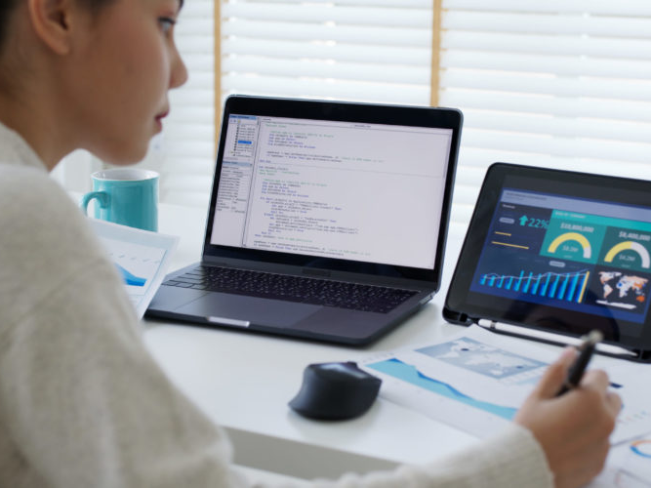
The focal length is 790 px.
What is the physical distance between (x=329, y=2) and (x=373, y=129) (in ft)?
4.83

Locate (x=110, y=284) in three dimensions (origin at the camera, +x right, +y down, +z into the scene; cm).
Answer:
(-15, 3, 56)

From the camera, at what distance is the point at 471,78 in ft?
7.95

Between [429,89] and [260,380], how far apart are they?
1.75 meters

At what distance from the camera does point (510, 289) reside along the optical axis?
41.8 inches

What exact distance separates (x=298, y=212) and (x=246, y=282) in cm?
14

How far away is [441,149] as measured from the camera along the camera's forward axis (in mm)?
1209

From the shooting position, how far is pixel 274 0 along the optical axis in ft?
8.80

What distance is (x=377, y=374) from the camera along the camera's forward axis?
0.89m

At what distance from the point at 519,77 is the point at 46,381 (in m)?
2.09

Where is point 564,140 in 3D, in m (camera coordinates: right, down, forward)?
(0.71, -0.31, 2.35)

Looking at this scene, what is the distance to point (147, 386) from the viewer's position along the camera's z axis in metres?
0.54

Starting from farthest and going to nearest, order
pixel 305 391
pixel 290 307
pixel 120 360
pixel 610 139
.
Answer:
pixel 610 139, pixel 290 307, pixel 305 391, pixel 120 360

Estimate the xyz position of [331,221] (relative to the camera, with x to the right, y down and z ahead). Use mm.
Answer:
(9, -36, 1239)

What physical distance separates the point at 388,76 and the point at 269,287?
148 centimetres

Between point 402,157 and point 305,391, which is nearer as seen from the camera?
point 305,391

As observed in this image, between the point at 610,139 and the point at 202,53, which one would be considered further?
the point at 202,53

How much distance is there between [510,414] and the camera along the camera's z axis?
80cm

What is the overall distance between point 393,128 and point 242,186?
10.5 inches

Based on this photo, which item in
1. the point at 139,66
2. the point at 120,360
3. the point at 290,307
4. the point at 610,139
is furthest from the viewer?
the point at 610,139

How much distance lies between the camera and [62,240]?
545mm

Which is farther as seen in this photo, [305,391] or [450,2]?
[450,2]

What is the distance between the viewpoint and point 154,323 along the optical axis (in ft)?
3.52
